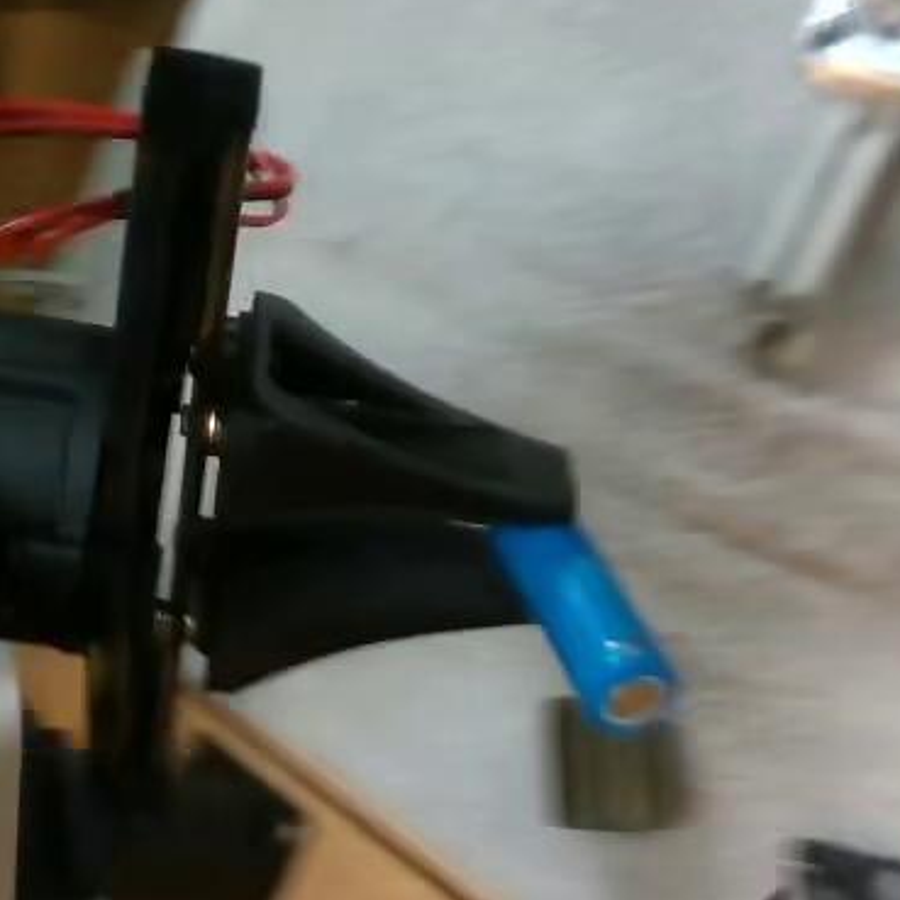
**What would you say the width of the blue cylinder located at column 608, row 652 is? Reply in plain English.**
1.7 centimetres, roughly.

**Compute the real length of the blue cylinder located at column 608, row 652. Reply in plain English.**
4.4 centimetres end to end.

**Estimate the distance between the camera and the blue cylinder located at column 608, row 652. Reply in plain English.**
About 27.9 centimetres from the camera.

